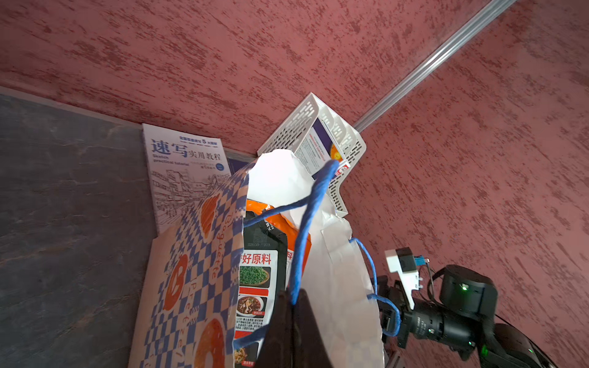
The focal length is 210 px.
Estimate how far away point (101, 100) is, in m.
0.426
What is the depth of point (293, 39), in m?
0.473
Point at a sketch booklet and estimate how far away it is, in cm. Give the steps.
Pixel: (184, 172)
Edge pixels: (149, 178), (229, 167)
Size in the image = sqrt((229 - 149)**2 + (178 - 167)**2) = 81 px
True size ~ 19.3 cm
Depth = focal length * true size / size in the image = 210 * 19.3 / 81 = 50.0 cm
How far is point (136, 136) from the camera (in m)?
0.452
